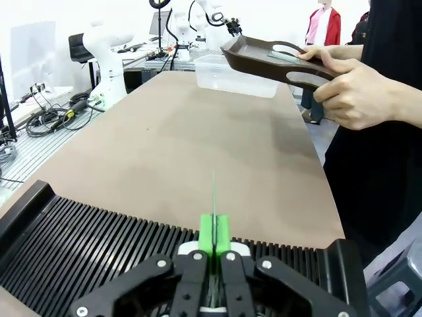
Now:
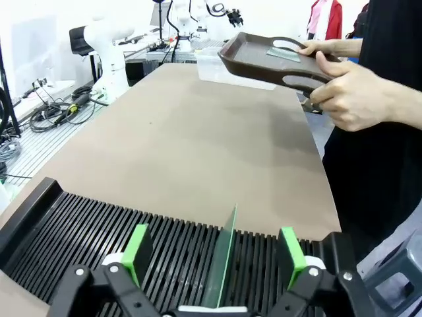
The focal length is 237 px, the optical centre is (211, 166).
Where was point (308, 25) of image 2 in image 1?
[307, 35]
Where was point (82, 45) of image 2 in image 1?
[81, 52]
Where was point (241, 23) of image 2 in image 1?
[239, 33]
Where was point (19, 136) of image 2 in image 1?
[15, 140]
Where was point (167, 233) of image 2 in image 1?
[163, 240]
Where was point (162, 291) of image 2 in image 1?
hidden
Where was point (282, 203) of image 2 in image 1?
[284, 210]
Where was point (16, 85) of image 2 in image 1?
[14, 89]
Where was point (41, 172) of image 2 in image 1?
[34, 176]
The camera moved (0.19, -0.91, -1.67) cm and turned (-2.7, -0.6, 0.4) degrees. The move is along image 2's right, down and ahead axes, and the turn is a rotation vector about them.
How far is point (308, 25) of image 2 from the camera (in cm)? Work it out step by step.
Same point in image 1: (307, 35)
Lens distortion: too large to triangulate
Depth by eye ≈ 225.6 cm
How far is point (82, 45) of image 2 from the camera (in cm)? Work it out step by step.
Same point in image 1: (81, 52)
Lens distortion: too large to triangulate
Depth by eye ≈ 247.4 cm
